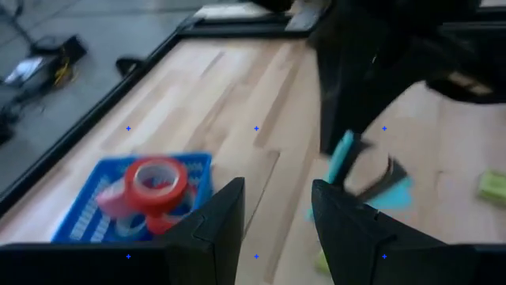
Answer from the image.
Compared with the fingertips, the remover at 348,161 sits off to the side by 3.9cm to the right.
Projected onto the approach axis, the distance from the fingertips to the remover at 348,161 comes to 2.7cm.
